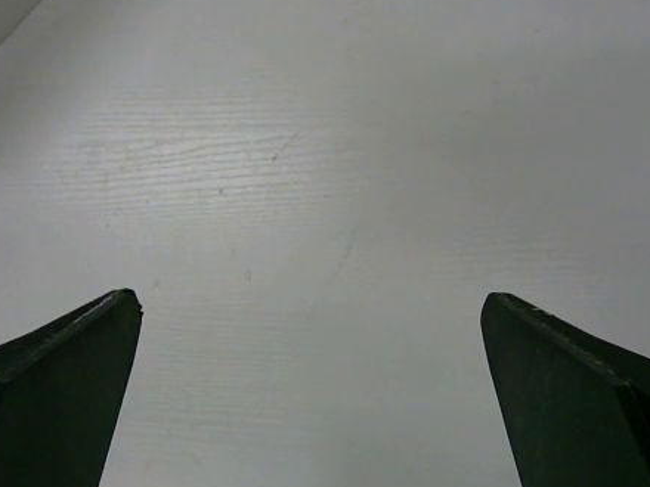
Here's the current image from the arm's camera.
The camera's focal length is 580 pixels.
Q1. Depth-wise, the spot at pixel 81,145 or the spot at pixel 494,433: which comes first?
A1. The spot at pixel 494,433.

Q2. Depth-wise, the spot at pixel 107,349 or the spot at pixel 581,405: which comes first?
A2. The spot at pixel 581,405.

Q3. Tell me the distance from the viewpoint to the spot at pixel 321,244. Answer in mm.
A3. 317 mm.

Q4. Need depth of the spot at pixel 418,343 from the camera. Answer in mm.
A4. 305 mm.

Q5. Straight-line distance, the spot at pixel 321,244 to the spot at pixel 81,145, in mm?
A5. 157 mm.

